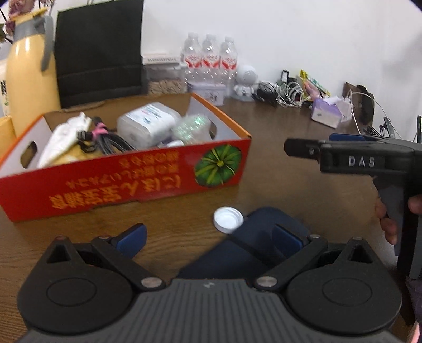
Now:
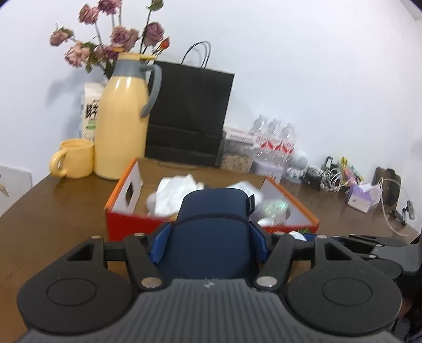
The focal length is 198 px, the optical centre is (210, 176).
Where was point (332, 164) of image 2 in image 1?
[289, 78]
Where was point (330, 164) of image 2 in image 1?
[286, 77]
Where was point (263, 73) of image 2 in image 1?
out of view
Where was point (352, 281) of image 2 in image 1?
on the gripper
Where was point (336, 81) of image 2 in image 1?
out of view
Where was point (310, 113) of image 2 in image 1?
[253, 25]
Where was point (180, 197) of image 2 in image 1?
[60, 140]
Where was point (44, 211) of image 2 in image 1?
out of view
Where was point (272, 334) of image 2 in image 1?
on the gripper
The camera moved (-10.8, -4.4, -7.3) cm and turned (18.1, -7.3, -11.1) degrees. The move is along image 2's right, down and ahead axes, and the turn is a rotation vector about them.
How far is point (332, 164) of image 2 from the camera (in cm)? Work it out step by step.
Match in image 1: (289, 78)
Lens distortion: too large to triangulate
Estimated depth ~ 79.5 cm
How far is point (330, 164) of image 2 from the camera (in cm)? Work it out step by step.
Match in image 1: (286, 77)
Lens distortion: too large to triangulate
Estimated depth ~ 79.9 cm
